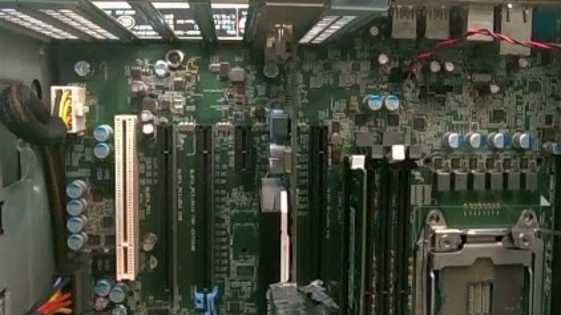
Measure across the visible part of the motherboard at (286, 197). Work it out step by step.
Real size ≈ 27.2 cm
Endpoints: (67, 196), (555, 199)
Apparent size = √((555 − 67)² + (199 − 196)²) = 488 px
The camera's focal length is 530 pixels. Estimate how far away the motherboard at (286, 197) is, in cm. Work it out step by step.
Depth = focal length × real size ÷ apparent size = 530 × 27.2 ÷ 488 = 29.5 cm
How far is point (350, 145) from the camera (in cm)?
29.0
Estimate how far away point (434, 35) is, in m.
0.274
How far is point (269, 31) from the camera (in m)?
0.229
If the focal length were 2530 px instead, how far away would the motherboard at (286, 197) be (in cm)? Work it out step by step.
Depth = focal length × real size ÷ apparent size = 2530 × 27.2 ÷ 488 = 141.0 cm
